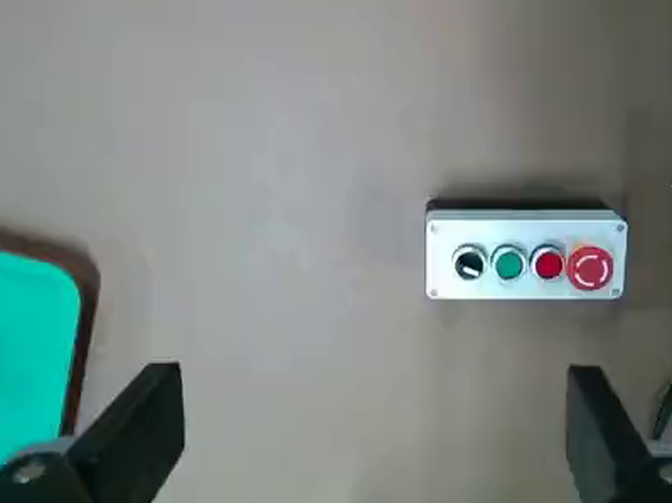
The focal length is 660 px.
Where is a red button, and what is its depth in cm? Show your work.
Position in the image: (592, 263)
Opposite edges: (568, 268), (612, 268)
Apparent size = 612 - 568 = 44 px
Real size ~ 3.6 cm
Distance = focal length * real size / apparent size = 660 * 3.6 / 44 = 54.0 cm
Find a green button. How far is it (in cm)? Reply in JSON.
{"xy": [509, 263], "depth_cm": 54.9}
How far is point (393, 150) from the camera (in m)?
0.609
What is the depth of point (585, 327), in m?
0.641
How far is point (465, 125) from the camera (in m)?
0.603
